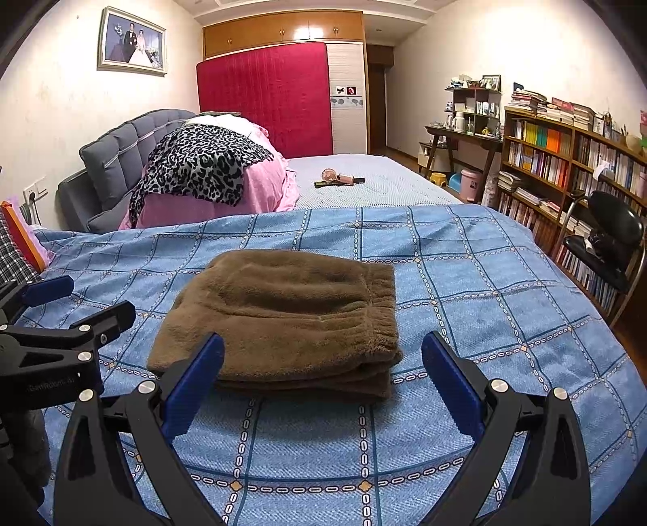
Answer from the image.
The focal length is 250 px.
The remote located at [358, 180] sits 153 cm from the camera.
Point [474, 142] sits 198 cm from the camera.
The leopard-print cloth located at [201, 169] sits 89 cm from the camera.
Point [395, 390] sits 26 cm from the camera.
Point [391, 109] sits 477 cm from the camera.
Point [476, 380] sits 7 cm from the camera.
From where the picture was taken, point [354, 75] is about 289 cm away.
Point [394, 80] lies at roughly 414 cm from the camera.
